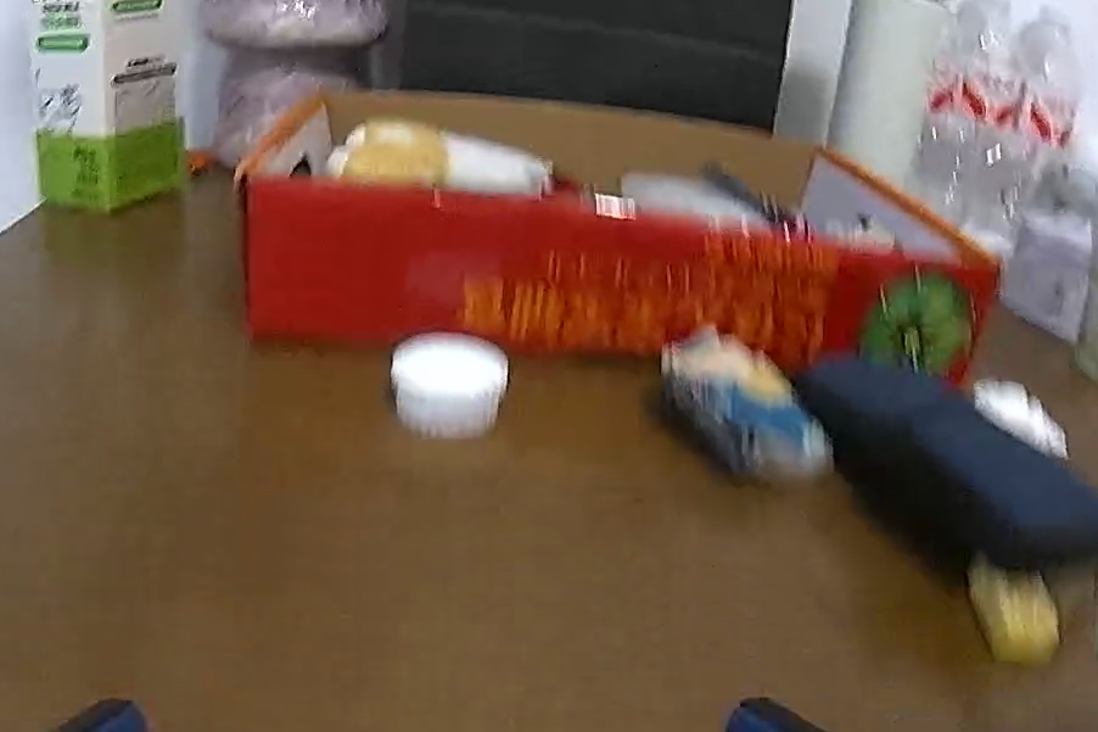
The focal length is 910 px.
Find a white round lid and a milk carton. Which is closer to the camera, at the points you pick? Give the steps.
White round lid: at (449, 387), depth ≈ 30.9 cm
Milk carton: at (108, 34), depth ≈ 45.0 cm
Depths: 30.9 < 45.0
Answer: white round lid
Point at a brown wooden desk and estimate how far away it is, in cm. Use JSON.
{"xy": [328, 594], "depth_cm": 23.9}
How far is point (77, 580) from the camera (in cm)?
23.5
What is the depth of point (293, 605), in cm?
23.5
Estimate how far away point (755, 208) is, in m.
0.455
